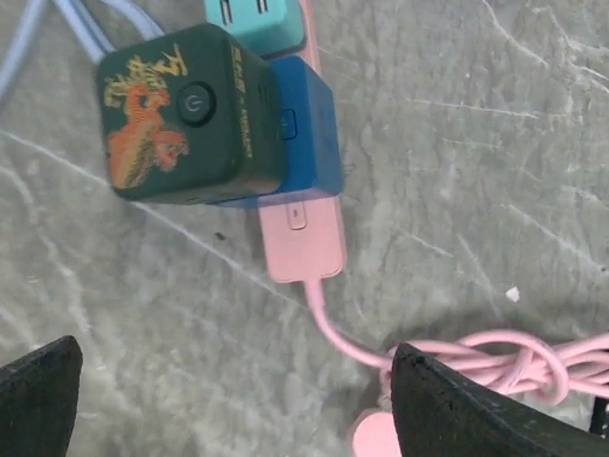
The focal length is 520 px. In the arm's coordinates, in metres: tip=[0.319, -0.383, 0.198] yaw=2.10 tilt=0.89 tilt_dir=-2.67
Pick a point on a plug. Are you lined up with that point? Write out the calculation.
Plug: at (263, 19)
Going straight down, the gripper lands at: (227, 315)
Offset right in the image ≈ 0.013 m
Offset up in the image ≈ 0.144 m
Image right, in the arm's axes = (cos(yaw), sin(yaw)) = (cos(2.10), sin(2.10)) = (-0.505, 0.863)
Image up, in the arm's axes = (-sin(yaw), cos(yaw)) = (-0.863, -0.505)
Move = offset right × image right + offset up × image up = 0.013 × (-0.505, 0.863) + 0.144 × (-0.863, -0.505) = (-0.131, -0.062) m
Target = tip + move = (0.319, -0.383) + (-0.131, -0.062) = (0.188, -0.445) m
Length of the move = √((-0.131)² + (-0.062)²) = 0.145 m
Lined up (within 0.02 m)? 0.145 ≥ 0.02, so no
